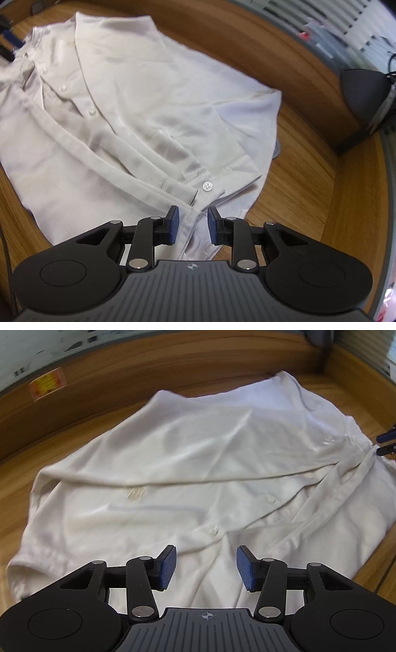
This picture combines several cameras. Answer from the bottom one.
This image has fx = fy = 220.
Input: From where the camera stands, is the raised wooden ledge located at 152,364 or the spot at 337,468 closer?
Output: The spot at 337,468
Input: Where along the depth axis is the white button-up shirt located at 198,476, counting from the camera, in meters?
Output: 0.292 m
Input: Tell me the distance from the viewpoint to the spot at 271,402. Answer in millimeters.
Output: 402 mm
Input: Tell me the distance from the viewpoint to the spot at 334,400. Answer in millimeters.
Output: 447 mm
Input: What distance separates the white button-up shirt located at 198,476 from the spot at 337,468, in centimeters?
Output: 22.4 cm
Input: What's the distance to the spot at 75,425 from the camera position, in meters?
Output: 0.357 m
